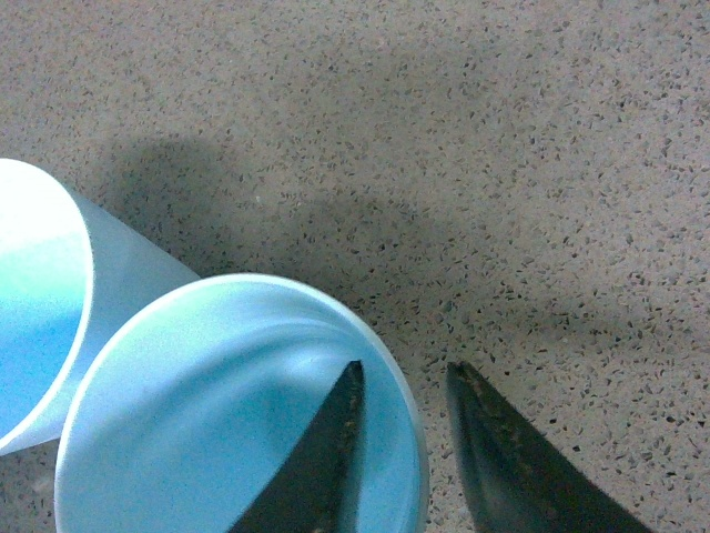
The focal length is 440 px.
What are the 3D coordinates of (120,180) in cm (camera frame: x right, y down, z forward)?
(-11.2, -4.4, 21.0)

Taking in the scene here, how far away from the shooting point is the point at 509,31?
0.188 m

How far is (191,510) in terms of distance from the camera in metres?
0.115

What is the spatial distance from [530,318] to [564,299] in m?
0.014

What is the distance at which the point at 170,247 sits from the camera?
0.641 ft

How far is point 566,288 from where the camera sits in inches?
6.35

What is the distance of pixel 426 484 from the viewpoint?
0.264ft

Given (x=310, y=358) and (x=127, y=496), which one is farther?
(x=310, y=358)

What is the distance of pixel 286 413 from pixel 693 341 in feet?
0.478

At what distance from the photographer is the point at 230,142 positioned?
20.3 centimetres

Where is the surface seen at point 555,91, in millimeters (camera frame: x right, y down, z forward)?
(81, -73, 179)

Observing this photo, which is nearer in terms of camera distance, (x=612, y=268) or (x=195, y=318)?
(x=195, y=318)

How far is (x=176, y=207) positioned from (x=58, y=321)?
2.63 inches

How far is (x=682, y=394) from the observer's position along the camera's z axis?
0.147 m

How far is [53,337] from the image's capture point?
0.558 feet

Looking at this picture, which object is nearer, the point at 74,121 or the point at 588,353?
the point at 588,353

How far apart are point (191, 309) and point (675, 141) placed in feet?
0.592
